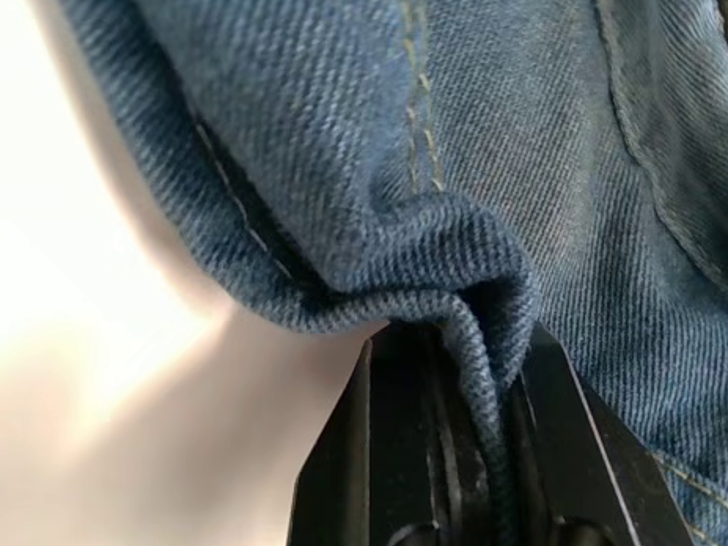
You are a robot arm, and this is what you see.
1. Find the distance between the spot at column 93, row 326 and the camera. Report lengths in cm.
Roughly 8.0 cm.
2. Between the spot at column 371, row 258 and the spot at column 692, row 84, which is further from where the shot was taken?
The spot at column 692, row 84.
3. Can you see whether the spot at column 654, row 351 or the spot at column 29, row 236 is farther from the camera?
the spot at column 654, row 351
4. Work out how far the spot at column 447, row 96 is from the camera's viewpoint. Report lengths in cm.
It's roughly 9.1 cm from the lens.
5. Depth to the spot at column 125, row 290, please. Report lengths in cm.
I'd say 8.2 cm.
